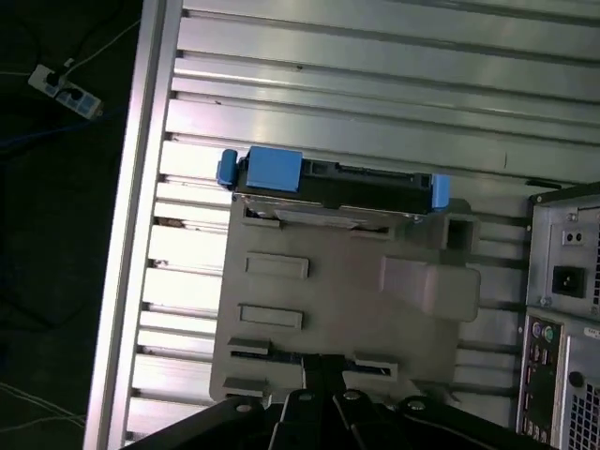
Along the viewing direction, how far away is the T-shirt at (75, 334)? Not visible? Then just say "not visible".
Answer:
not visible
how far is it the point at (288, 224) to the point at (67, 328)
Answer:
45.5 inches.
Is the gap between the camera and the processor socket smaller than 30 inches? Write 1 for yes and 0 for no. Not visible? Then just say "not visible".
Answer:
not visible
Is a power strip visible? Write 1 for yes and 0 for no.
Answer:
1
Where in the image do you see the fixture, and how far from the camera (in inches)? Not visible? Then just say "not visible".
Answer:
(329, 299), 13.1 inches
